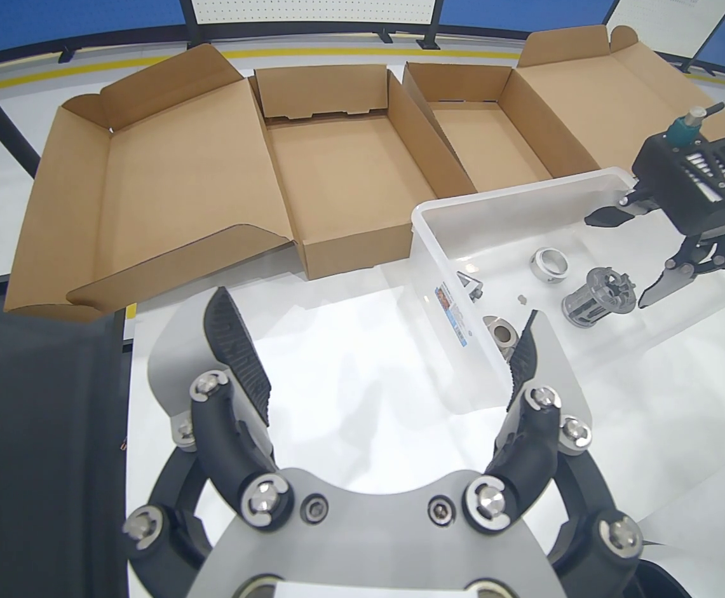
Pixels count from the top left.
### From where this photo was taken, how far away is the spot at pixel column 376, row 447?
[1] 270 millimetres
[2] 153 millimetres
[1] 270 millimetres

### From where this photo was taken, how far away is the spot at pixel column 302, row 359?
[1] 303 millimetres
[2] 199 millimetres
[1] 303 millimetres

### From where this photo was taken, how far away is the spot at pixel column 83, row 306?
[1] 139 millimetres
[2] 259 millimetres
[2] 259 millimetres

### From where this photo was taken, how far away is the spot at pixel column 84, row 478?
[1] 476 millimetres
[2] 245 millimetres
[2] 245 millimetres

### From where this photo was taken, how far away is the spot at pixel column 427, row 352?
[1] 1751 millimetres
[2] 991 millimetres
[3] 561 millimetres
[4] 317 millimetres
[4] 317 millimetres

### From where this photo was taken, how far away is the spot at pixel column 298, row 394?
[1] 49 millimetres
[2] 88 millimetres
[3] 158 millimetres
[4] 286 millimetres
[4] 286 millimetres

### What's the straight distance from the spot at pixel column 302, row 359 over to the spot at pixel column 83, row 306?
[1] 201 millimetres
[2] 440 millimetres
[1] 201 millimetres

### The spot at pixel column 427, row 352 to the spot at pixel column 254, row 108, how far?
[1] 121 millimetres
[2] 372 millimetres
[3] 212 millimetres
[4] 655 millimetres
[2] 372 millimetres

